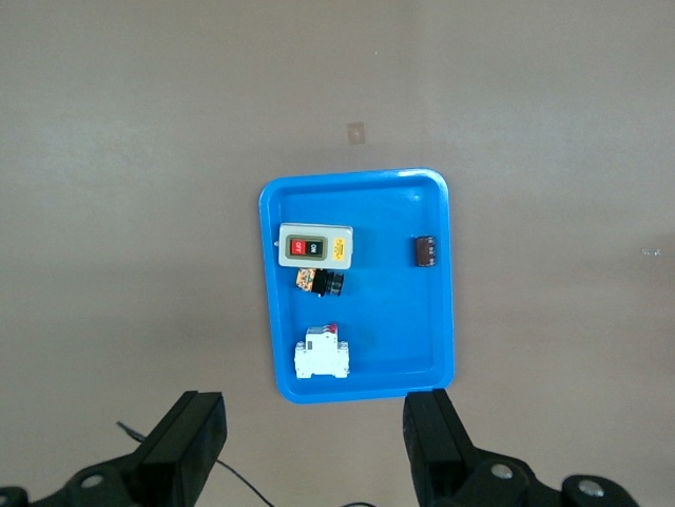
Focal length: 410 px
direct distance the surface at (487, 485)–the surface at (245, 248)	52.5 cm
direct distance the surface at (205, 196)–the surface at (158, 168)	7.6 cm
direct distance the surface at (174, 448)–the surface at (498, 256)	55.2 cm
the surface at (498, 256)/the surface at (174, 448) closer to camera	the surface at (174, 448)
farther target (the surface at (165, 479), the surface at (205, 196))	the surface at (205, 196)
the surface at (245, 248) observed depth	60.0 cm
